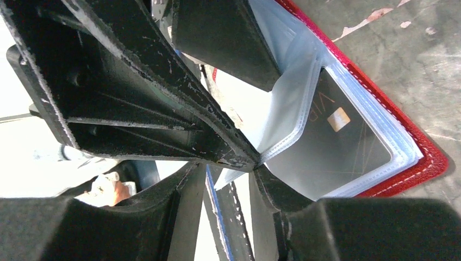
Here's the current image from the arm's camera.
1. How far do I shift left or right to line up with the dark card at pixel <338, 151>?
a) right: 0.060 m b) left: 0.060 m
a
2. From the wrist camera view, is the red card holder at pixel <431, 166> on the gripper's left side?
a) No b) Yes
a
